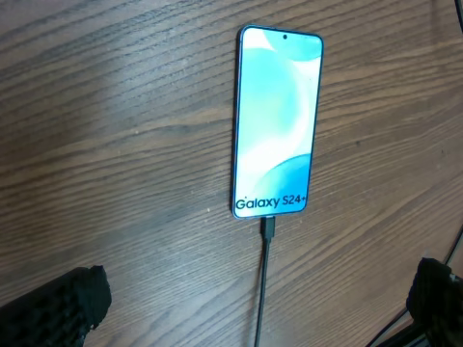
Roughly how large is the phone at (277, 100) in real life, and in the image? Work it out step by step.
Actual span ~ 15.7 cm
Edges: (272, 215), (281, 29)
Apparent span = sqrt((281 - 272)**2 + (215 - 29)**2) = 186 px
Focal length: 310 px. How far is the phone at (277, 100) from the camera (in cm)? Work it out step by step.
Depth = focal length * actual span / apparent span = 310 * 15.7 / 186 = 26.2 cm
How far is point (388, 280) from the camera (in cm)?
39.6
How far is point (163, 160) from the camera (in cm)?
24.4
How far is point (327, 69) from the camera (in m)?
0.280
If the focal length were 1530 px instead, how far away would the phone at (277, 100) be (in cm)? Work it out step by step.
Depth = focal length * actual span / apparent span = 1530 * 15.7 / 186 = 129.1 cm
